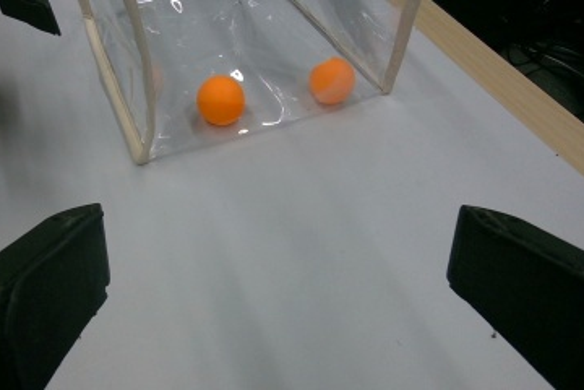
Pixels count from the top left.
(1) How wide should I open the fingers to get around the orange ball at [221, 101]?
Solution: To fit around the orange ball at [221, 101], the fingers should spread 3.9cm.
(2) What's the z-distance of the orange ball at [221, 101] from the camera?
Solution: The orange ball at [221, 101] sits 28.6cm from the camera.
